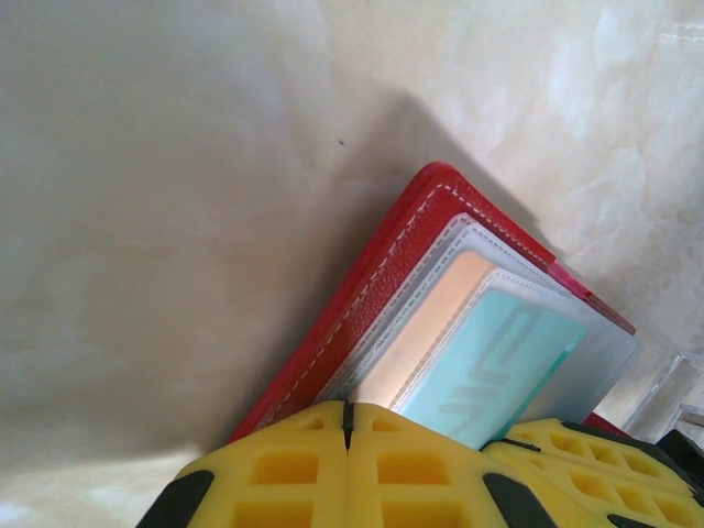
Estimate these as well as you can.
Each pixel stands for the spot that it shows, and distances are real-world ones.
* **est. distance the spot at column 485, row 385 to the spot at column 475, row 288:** 4 cm
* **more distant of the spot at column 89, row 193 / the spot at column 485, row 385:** the spot at column 485, row 385
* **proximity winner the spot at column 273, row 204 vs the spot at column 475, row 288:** the spot at column 273, row 204
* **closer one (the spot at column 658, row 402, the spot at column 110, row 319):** the spot at column 110, row 319
